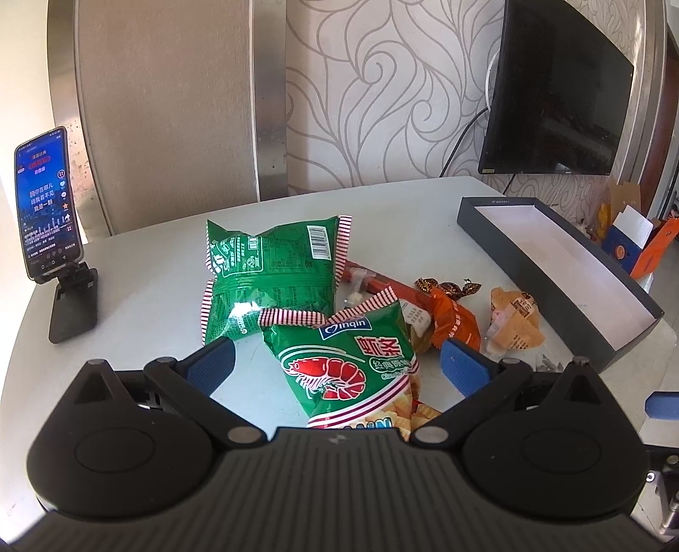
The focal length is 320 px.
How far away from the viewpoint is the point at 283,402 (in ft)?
0.719

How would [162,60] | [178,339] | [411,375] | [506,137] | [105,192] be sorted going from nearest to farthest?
[411,375]
[178,339]
[162,60]
[105,192]
[506,137]

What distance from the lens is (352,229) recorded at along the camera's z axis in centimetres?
41.8

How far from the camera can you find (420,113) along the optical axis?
0.620 m

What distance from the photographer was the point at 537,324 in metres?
0.221

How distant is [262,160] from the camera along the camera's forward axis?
0.501 metres

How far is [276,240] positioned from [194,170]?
333 mm

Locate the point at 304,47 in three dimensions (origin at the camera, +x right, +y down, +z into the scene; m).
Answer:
(-0.061, -0.383, 0.459)

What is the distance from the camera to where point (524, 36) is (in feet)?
1.562

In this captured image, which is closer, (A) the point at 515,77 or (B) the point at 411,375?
(B) the point at 411,375

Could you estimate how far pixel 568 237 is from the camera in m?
0.403

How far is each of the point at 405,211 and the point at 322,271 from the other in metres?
0.263

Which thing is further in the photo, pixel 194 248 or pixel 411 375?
pixel 194 248

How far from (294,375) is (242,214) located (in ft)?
1.041

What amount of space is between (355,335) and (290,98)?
478mm

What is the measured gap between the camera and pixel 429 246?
395 mm

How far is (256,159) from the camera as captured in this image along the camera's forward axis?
496 millimetres

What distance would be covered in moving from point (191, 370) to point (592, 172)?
1373 millimetres

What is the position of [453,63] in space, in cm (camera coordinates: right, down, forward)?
(25.4, -45.2, 56.7)

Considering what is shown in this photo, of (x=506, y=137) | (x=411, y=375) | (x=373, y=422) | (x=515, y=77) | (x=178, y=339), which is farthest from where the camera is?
(x=506, y=137)

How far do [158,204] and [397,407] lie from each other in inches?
19.81

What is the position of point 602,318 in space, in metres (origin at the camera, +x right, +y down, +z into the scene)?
(0.327, 0.064, 0.289)

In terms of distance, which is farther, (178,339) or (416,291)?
(416,291)
